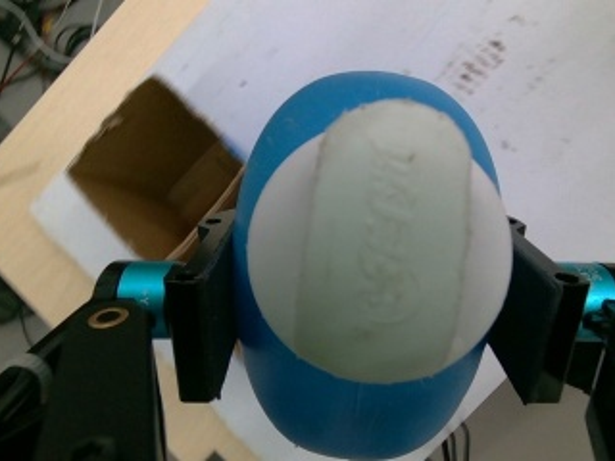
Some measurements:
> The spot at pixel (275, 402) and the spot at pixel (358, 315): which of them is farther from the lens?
the spot at pixel (275, 402)
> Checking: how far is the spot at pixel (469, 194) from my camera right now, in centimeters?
6.4 cm
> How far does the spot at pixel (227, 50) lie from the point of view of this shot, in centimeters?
45.4 cm
